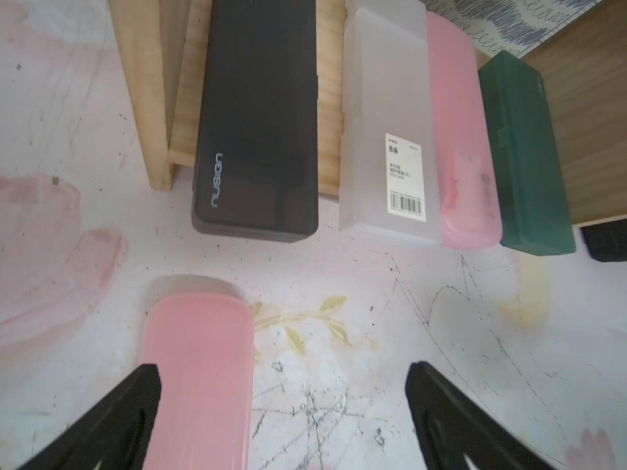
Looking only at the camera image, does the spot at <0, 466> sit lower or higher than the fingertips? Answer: In the camera image, the spot at <0, 466> appears lower than the fingertips.
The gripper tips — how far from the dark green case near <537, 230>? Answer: The gap is 26.9 cm.
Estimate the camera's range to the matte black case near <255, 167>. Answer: Estimated at 14.3 cm.
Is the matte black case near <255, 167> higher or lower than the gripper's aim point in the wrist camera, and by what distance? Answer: A correction of 5.1 cm up.
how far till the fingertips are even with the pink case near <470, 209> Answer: About 13.1 cm along the axis.
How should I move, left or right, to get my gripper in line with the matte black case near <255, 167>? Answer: It's left for the matte black case near <255, 167>.
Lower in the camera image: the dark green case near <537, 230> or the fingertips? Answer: In the camera image, the fingertips appear lower than the dark green case near <537, 230>.
